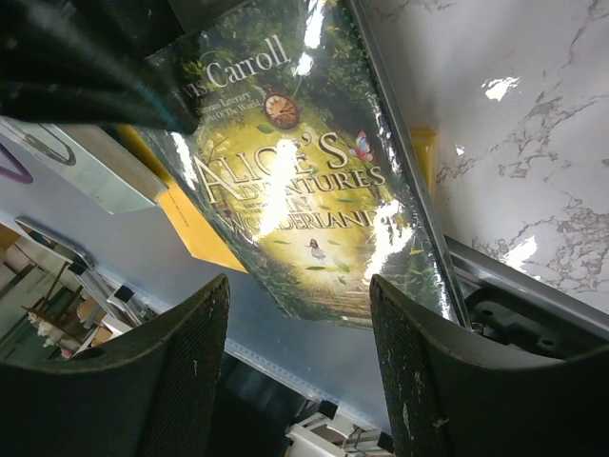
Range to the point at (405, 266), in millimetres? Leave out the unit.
205
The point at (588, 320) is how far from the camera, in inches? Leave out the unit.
8.4
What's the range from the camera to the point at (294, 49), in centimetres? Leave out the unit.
13.9
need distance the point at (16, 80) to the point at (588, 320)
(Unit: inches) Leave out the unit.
11.8
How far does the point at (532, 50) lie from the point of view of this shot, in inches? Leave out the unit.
5.1
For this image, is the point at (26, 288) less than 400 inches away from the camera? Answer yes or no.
yes
